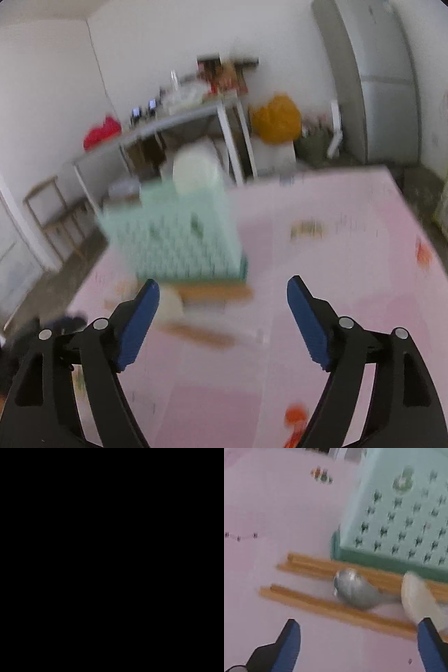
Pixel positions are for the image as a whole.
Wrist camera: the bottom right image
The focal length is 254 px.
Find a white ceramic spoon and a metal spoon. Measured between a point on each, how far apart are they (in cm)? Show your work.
White ceramic spoon: at (420, 602), depth ≈ 22.7 cm
Metal spoon: at (358, 588), depth ≈ 21.8 cm
Difference in the image plane ≈ 5.9 cm
Depth difference = 22.7 − 21.8 = 0.9 cm
Distance = √(difference in the image plane² + depth difference²) = √(5.9² + 0.9²) = 6.0 cm
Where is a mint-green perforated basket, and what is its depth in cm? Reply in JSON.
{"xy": [434, 516], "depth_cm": 22.4}
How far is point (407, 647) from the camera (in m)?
0.204
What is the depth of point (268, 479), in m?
0.339
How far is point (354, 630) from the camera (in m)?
0.201
